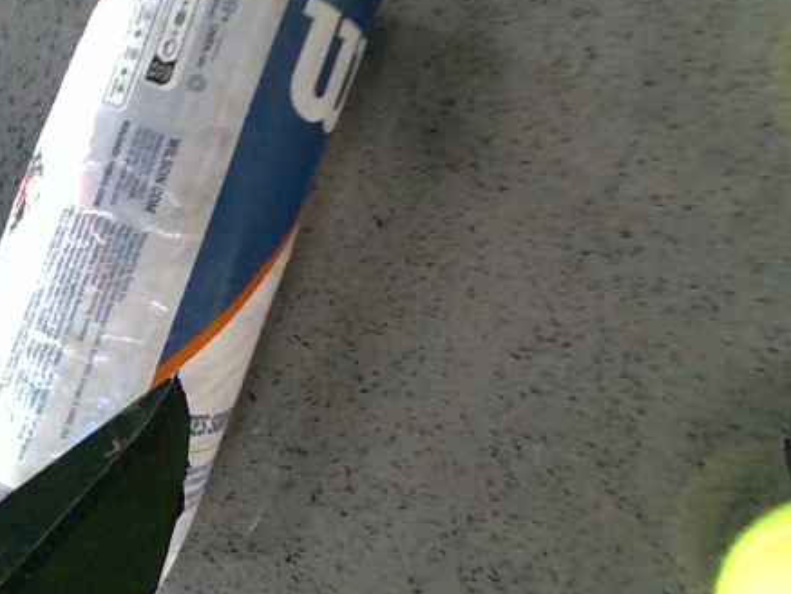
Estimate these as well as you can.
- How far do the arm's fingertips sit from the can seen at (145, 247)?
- 0.119 m.
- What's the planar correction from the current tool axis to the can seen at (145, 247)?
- 0.079 m to the left / 0.025 m down.
